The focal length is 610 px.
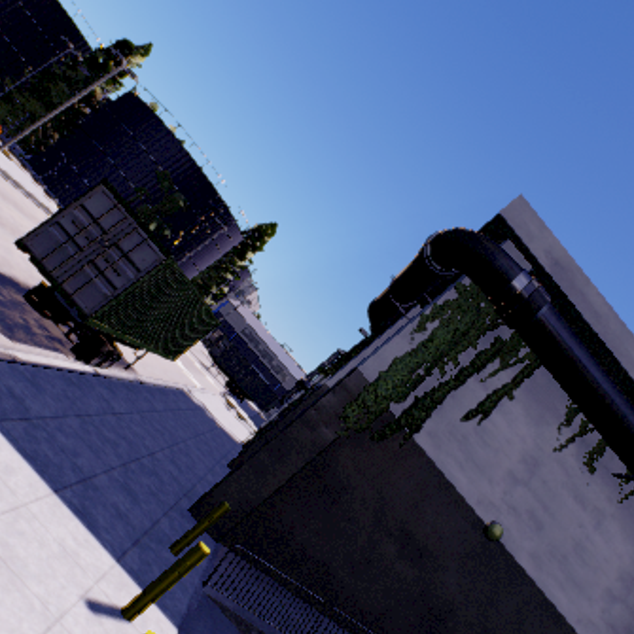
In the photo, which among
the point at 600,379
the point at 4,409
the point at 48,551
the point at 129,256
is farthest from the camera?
the point at 129,256

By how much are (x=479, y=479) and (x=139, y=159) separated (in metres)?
54.4

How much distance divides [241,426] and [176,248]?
26901 millimetres

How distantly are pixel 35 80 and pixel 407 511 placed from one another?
66.6m

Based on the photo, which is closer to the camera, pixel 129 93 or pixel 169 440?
pixel 169 440

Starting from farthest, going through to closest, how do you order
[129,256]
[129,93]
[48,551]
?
1. [129,93]
2. [129,256]
3. [48,551]

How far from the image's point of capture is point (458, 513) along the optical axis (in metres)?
14.2

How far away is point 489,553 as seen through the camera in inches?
556

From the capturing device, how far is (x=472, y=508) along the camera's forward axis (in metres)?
14.3

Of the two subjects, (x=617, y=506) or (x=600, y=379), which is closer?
(x=600, y=379)

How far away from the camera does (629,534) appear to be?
47.1 ft

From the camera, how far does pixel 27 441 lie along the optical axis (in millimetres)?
9002

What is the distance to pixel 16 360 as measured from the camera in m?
11.4

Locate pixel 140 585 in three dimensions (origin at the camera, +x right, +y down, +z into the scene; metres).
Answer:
(-2.36, 3.72, 8.34)

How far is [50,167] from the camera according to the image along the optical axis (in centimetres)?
6190

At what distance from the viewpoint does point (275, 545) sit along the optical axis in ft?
45.6

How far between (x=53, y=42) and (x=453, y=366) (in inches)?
2555

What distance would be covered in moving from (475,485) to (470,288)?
16.0ft

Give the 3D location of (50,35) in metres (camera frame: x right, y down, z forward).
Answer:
(-25.41, -27.06, 65.47)

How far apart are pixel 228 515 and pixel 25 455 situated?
586 centimetres

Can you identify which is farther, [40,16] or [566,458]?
[40,16]

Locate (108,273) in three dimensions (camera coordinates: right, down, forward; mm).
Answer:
(-4491, -870, 14194)

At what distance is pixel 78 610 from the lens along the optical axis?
21.5 ft
